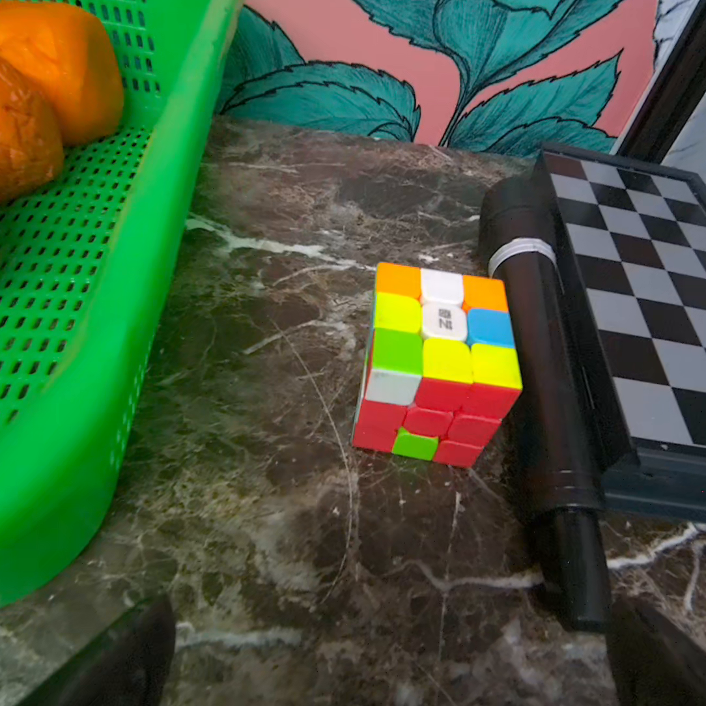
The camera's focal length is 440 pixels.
how far is the cube @ (436, 365) off the gripper line vertically in the hand cam
(in inches) Answer in a sentence. Answer: Offset is 0.7 in up.
The cube @ (436, 365) sits on which side of the fingers, left or right? Tell me briefly. Answer: Easy: right.
What's the forward offset of the cube @ (436, 365) from the fingertips along the tool axis in inches? Tell me briefly. Answer: Estimated 3.1 in.
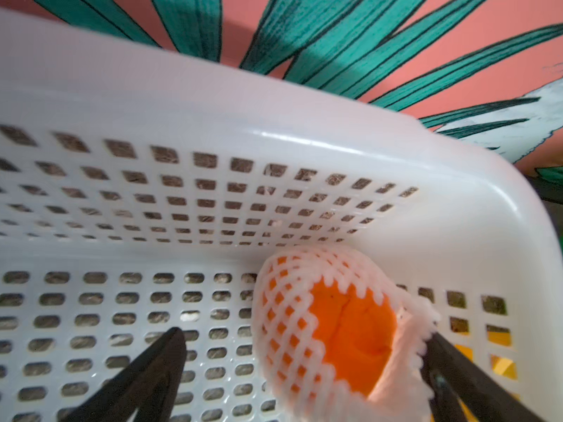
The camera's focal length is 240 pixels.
how far is the white basket @ (331, 146) off the gripper line vertically in the hand cam
(in inches) Answer in a sentence. Answer: Offset is 2.8 in up.
